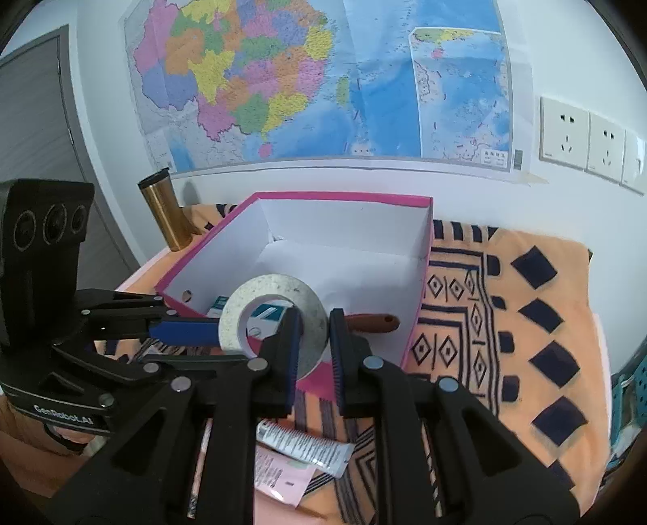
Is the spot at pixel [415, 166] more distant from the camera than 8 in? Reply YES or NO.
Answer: YES
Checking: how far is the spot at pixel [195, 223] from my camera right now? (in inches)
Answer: Around 23.7 in.
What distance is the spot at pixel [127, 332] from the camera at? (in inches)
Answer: 4.7 in.
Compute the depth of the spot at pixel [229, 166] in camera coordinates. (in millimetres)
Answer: It's about 502 mm away.
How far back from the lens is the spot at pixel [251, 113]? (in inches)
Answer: Approximately 15.4 in.
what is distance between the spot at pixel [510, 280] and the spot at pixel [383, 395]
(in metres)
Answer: That's roughly 0.335 m.
